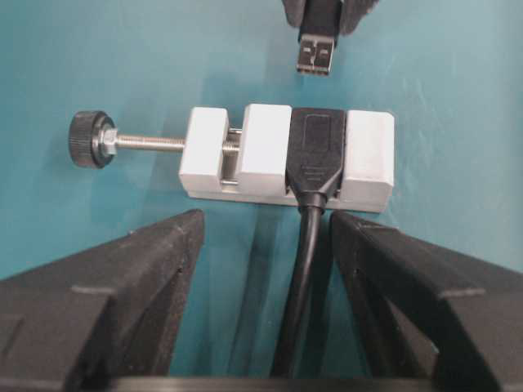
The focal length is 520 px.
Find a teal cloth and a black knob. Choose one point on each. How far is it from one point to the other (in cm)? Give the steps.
Teal cloth: at (438, 64), depth ~ 20.3 cm
Black knob: at (87, 126), depth ~ 16.9 cm
Gap across the image ~ 13.0 cm
Depth gap = 20.3 - 16.9 = 3.4 cm
Straight-line distance = sqrt(gap across the image**2 + depth gap**2) = sqrt(13.0**2 + 3.4**2) = 13.4 cm
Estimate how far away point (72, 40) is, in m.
0.22
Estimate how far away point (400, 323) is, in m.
0.12
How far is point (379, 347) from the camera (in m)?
0.13
